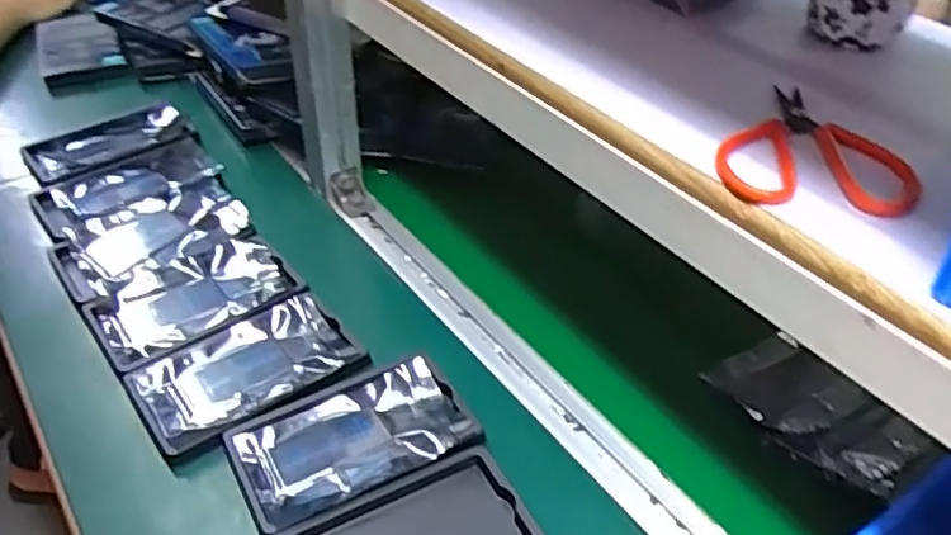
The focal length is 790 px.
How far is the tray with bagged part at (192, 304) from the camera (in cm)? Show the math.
Opposite edges: (100, 344), (279, 256)
Actual size across the line of sight ≈ 16.6 cm
Size in the image = √((279 - 100)² + (344 - 256)²) = 199 px
Depth = focal length × actual size / size in the image = 790 × 16.6 / 199 = 65.9 cm
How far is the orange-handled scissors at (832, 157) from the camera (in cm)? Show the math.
Opposite edges: (756, 124), (897, 217)
Actual size across the line of sight ≈ 9.1 cm
Size in the image = √((897 - 756)² + (217 - 124)²) = 169 px
Depth = focal length × actual size / size in the image = 790 × 9.1 / 169 = 42.5 cm
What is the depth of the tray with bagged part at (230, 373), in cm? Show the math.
Opposite edges: (144, 420), (338, 323)
Actual size across the line of sight ≈ 16.4 cm
Size in the image = √((338 - 144)² + (420 - 323)²) = 217 px
Depth = focal length × actual size / size in the image = 790 × 16.4 / 217 = 59.7 cm
